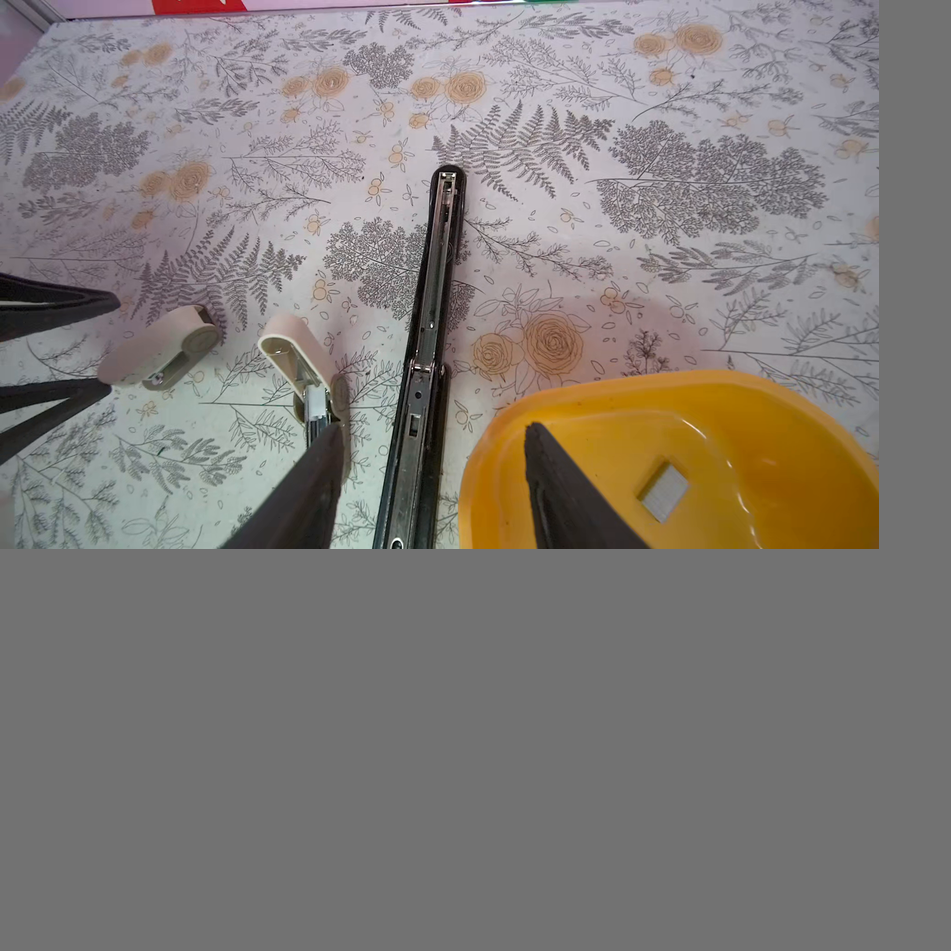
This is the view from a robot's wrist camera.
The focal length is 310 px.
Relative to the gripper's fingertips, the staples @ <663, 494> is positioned 12.6 centimetres right, 9.2 centimetres down and 3.4 centimetres forward.
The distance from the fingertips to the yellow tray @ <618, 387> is 9.5 centimetres.
